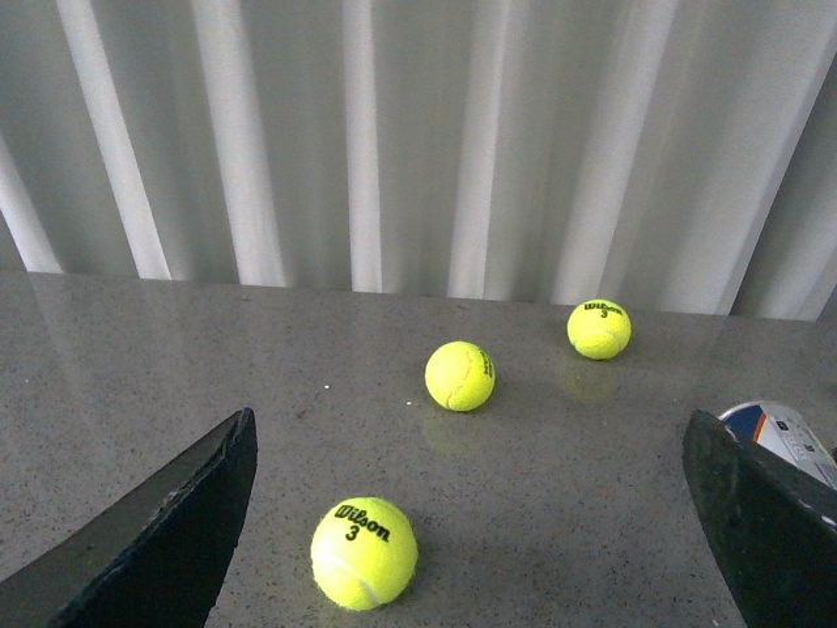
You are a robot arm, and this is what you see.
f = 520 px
### Approach-axis distance from fingertips to the can at pixel 772,424, please.
roughly 22.3 cm

### Would the gripper have to move left or right to meet the can at pixel 772,424?
right

